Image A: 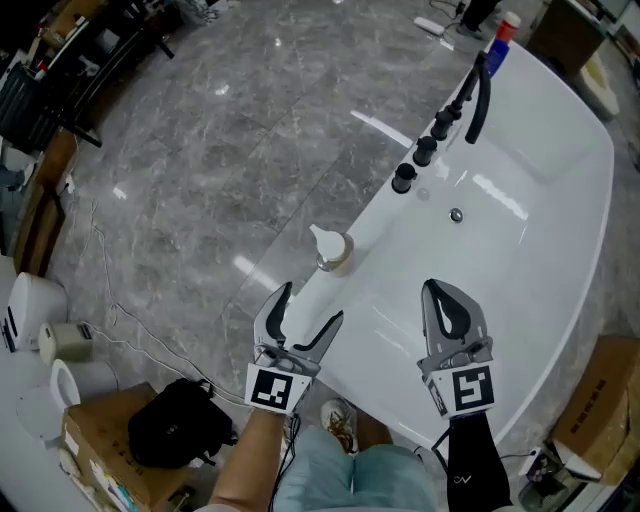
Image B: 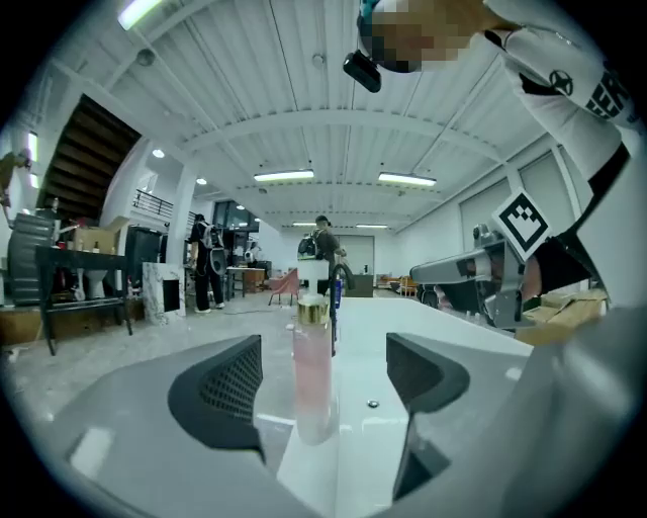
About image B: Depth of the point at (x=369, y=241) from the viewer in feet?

15.8

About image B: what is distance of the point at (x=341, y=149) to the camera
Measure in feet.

7.3

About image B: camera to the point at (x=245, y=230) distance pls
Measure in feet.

15.8

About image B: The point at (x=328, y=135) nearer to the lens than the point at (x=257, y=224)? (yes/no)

yes

